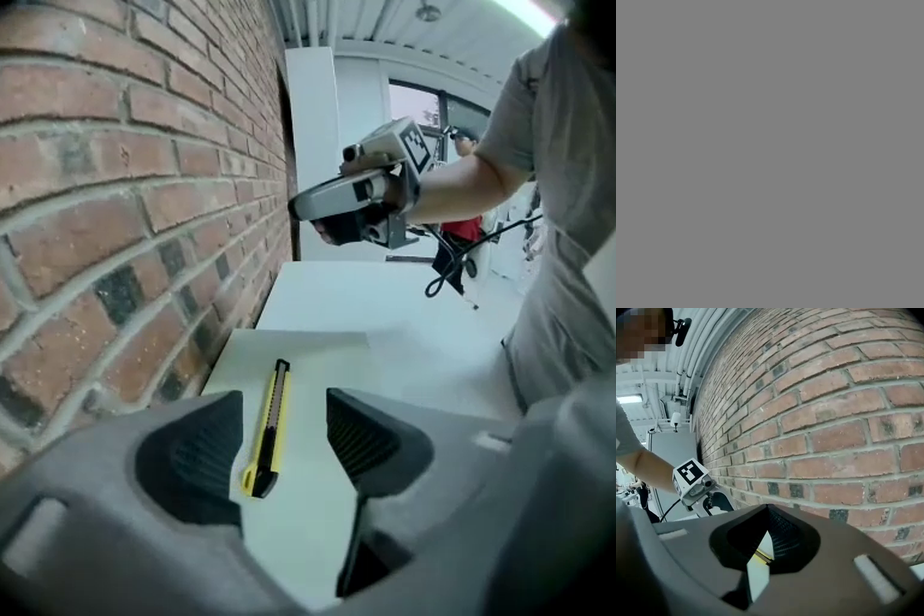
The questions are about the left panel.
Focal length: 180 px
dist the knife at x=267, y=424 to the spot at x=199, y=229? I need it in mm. It comes to 264 millimeters.
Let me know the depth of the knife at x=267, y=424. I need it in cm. 17.9 centimeters or so.
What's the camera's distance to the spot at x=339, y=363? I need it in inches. The camera is 10.2 inches from the spot at x=339, y=363.
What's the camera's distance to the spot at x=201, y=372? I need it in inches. Looks like 8.7 inches.
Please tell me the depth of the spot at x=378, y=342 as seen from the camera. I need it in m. Roughly 0.390 meters from the viewpoint.
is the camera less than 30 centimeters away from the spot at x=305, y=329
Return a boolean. false
